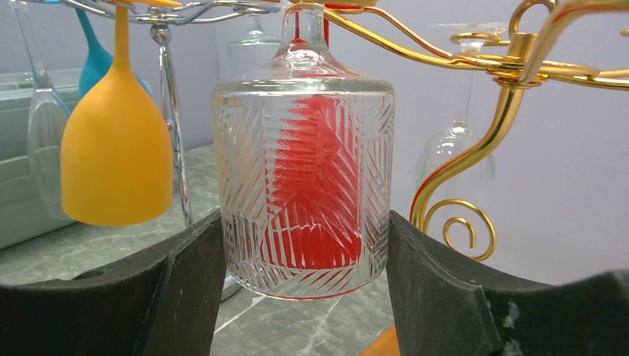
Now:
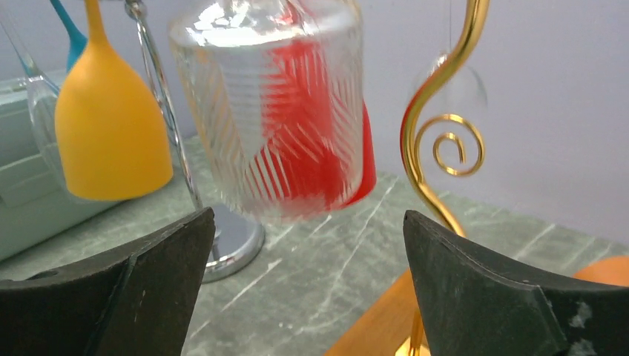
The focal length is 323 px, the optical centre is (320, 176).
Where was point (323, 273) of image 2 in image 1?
[307, 315]
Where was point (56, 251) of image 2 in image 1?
[31, 255]
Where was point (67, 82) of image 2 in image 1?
[81, 105]
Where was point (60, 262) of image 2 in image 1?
[34, 269]
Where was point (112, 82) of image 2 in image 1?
[127, 109]
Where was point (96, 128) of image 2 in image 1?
[103, 153]
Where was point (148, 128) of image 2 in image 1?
[156, 157]
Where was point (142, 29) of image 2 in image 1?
[164, 53]
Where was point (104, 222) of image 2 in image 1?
[87, 230]
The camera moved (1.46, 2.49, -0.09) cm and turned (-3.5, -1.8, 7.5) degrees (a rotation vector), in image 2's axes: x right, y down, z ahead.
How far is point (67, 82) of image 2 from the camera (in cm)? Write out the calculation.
In image 1: (81, 105)
Lens distortion: small
Without the rotation = (81, 105) rotated by (3.5, 1.8, -7.5) degrees = (85, 117)
Parallax in y = 117 - 82 = 35 px
Pixels from centre = 117 - 176 = -59 px
Depth = (focal length * move down - pixels from centre * move ahead) / parallax = (323 * 2.49 - (-59) * (-0.09)) / 35 = (804.27 - 5.31) / 35 = 798.96 / 35 = 22.8 cm
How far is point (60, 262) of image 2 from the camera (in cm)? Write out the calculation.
In image 1: (34, 269)
Lens distortion: small
Without the rotation = (34, 269) rotated by (3.5, 1.8, -7.5) degrees = (69, 280)
Parallax in y = 280 - 262 = 18 px
Pixels from centre = 280 - 176 = 104 px
Depth = (focal length * move down - pixels from centre * move ahead) / parallax = (323 * 2.49 - 104 * (-0.09)) / 18 = (804.27 - (-9.36)) / 18 = 813.63 / 18 = 45.2 cm
